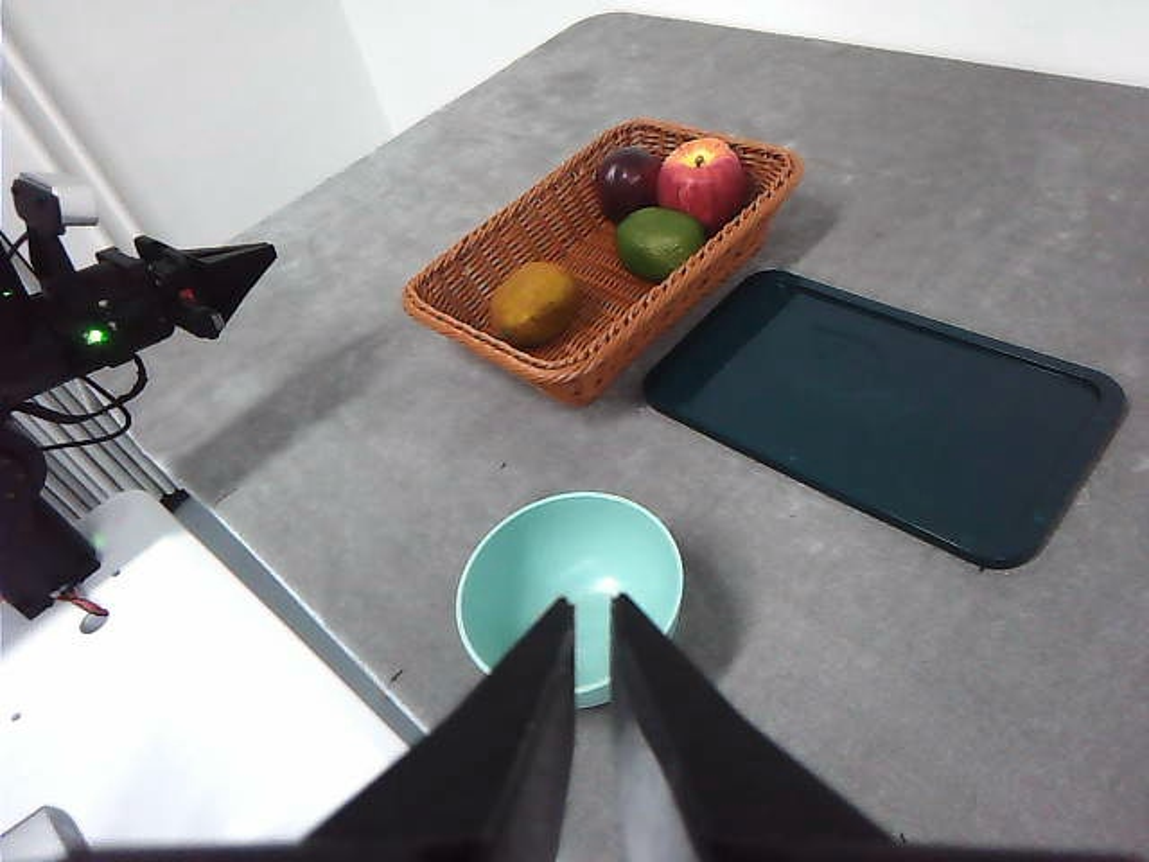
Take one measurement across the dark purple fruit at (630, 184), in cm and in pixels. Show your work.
Actual size ≈ 5.0 cm
Edges: (596, 184), (656, 184)
Size in the image = 656 - 596 = 60 px
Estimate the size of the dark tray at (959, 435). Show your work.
Actual size ≈ 26.7 cm
Edges: (709, 313), (1076, 486)
Size in the image = √((1076 - 709)² + (486 - 313)²) = 406 px
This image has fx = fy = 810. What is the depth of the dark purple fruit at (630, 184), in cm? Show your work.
Distance = focal length × actual size / size in the image = 810 × 5.0 / 60 = 67.5 cm
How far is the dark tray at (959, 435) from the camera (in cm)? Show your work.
Distance = focal length × actual size / size in the image = 810 × 26.7 / 406 = 53.3 cm
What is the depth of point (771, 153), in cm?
63.5
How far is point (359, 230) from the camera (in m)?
0.807
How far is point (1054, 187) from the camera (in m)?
0.636
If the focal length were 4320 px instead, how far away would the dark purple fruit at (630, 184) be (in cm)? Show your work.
Distance = focal length × actual size / size in the image = 4320 × 5.0 / 60 = 360.0 cm
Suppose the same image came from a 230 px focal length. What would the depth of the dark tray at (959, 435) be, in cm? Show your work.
Distance = focal length × actual size / size in the image = 230 × 26.7 / 406 = 15.1 cm
